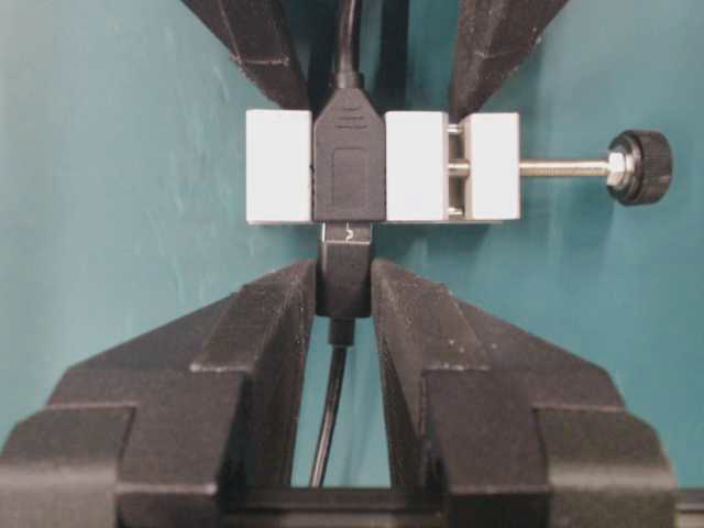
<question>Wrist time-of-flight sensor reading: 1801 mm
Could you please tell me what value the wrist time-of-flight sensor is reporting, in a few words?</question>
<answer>1801 mm</answer>
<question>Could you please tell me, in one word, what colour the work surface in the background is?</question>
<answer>Teal</answer>
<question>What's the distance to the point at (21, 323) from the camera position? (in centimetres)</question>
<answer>16.8 centimeters</answer>
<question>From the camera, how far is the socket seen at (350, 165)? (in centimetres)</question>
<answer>16.3 centimeters</answer>
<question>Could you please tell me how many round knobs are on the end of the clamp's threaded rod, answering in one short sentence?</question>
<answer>There is one round knob.</answer>
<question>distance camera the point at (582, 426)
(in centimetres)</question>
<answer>7.5 centimeters</answer>
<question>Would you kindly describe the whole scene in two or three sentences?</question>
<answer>Dark gripper fingers at the bottom are holding a black cable connector in line with another black connector, which sits between the white blocks of a small clamp. The clamp has a threaded rod ending in a black knob on the right, and more dark fingers are visible at the top. Everything is set over a teal surface.</answer>
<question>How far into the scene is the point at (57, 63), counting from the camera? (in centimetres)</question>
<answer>16.6 centimeters</answer>
